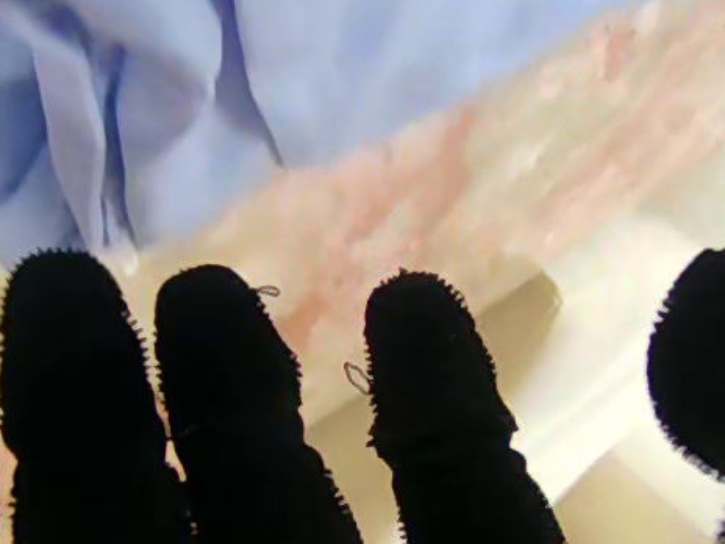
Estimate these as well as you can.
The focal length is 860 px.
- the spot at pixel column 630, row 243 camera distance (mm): 737
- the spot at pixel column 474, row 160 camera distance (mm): 410
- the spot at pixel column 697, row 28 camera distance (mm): 489
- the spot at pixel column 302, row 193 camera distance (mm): 318
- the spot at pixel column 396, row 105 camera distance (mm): 204
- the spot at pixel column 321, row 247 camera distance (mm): 365
